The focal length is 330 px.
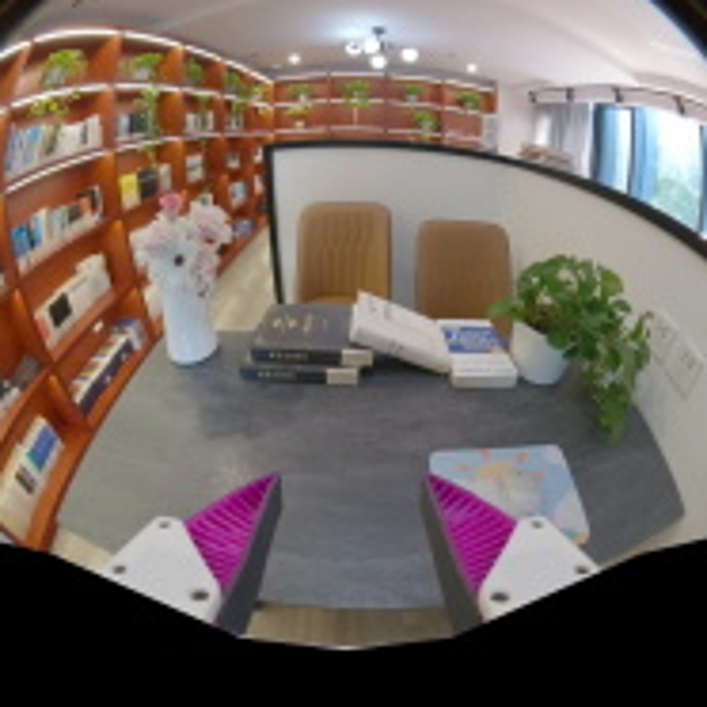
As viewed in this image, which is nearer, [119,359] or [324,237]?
[324,237]

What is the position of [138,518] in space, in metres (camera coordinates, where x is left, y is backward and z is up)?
(0.328, -0.381, -0.256)

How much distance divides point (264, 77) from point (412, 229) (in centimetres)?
369.1

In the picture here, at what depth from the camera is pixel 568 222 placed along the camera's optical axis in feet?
2.839

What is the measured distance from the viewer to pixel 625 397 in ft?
1.592

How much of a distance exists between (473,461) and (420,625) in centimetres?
78.4

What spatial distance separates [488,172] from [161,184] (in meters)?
2.151

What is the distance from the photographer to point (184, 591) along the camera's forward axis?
59 mm

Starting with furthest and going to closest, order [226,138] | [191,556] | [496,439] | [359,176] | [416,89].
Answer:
[416,89] > [226,138] > [359,176] > [496,439] > [191,556]

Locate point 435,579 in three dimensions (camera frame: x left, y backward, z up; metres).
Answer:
(-0.106, -0.343, -0.290)

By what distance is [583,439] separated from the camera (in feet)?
1.672

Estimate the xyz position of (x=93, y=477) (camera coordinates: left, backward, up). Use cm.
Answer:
(46.5, -42.2, -22.5)

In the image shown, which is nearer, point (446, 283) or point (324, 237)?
point (446, 283)

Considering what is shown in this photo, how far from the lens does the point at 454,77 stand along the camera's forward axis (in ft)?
9.958

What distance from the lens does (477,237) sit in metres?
1.135

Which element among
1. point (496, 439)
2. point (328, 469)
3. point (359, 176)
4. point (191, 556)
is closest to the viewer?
point (191, 556)

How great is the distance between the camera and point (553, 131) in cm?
290.2

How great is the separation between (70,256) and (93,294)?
0.938 ft

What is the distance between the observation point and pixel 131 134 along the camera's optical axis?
1.369 m

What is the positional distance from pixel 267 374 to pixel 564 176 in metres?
1.090

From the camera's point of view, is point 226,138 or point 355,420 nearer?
point 355,420

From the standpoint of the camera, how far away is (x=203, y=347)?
68.5 cm

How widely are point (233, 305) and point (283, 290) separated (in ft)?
3.158
